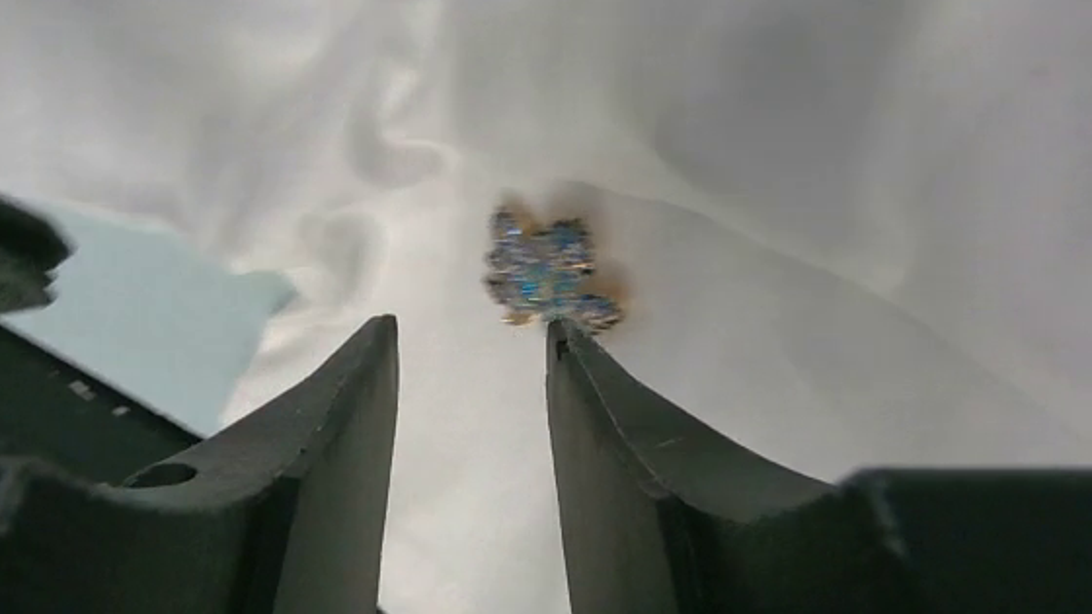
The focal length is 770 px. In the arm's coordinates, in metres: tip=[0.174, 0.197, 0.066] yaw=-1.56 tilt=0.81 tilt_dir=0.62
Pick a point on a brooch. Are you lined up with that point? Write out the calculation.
Brooch: pixel (543, 264)
Where the gripper would land if it went straight down: (576, 273)
Error right in the picture ≈ -0.010 m
Error up in the picture ≈ 0.001 m
Picture right, in the arm's axes = (cos(yaw), sin(yaw)) = (cos(-1.56), sin(-1.56)) = (0.011, -1.000)
Picture up, in the arm's axes = (-sin(yaw), cos(yaw)) = (1.000, 0.011)
Move = error right × picture right + error up × picture up = -0.010 × (0.011, -1.000) + 0.001 × (1.000, 0.011) = (0.001, 0.010) m
New position = tip + move = (0.174, 0.197) + (0.001, 0.010) = (0.175, 0.207) m
Length of the move = √(0.001² + 0.010²) = 0.010 m
Lined up (within 0.02 m)? 0.010 < 0.02, so yes
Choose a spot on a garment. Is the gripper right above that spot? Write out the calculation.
Garment: pixel (765, 20)
Where the gripper would land if it went straight down: (576, 273)
Error right in the picture ≈ 0.042 m
Error up in the picture ≈ 0.060 m
Picture right, in the arm's axes = (cos(yaw), sin(yaw)) = (cos(-1.56), sin(-1.56)) = (0.011, -1.000)
Picture up, in the arm's axes = (-sin(yaw), cos(yaw)) = (1.000, 0.011)
Move = error right × picture right + error up × picture up = 0.042 × (0.011, -1.000) + 0.060 × (1.000, 0.011) = (0.060, -0.041) m
New position = tip + move = (0.174, 0.197) + (0.060, -0.041) = (0.234, 0.156) m
Length of the move = √(0.060² + (-0.041)²) = 0.073 m
Lined up (within 0.02 m)? 0.073 ≥ 0.02, so no
